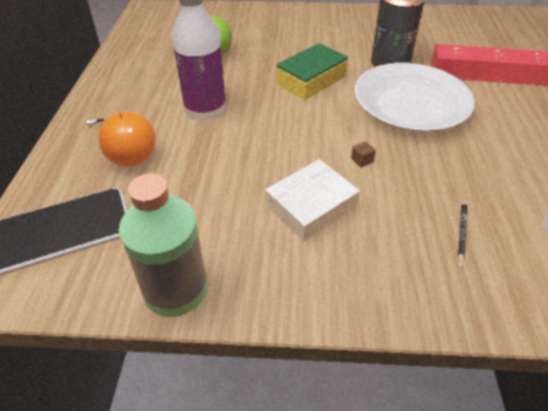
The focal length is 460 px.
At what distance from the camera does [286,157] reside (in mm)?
613

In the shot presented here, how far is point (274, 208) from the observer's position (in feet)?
1.77

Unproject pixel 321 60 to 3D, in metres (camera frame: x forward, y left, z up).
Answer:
(0.706, -0.073, 0.226)

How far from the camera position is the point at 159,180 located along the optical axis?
1.231 ft

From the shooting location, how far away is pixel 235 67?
2.509ft

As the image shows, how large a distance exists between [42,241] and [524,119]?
65.5 centimetres

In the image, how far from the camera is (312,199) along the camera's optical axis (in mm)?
521

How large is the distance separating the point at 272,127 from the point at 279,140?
0.104 feet

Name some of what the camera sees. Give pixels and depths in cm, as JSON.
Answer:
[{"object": "bottle", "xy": [199, 57], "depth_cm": 59.0}, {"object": "box", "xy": [312, 199], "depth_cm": 52.1}]

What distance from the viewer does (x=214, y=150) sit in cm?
62.2

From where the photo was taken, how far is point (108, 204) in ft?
1.79

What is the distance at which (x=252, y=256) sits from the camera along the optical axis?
0.51 m

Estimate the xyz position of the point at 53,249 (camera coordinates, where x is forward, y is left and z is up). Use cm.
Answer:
(50.2, 23.6, -4.6)

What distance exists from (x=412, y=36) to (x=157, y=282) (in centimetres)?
54.0
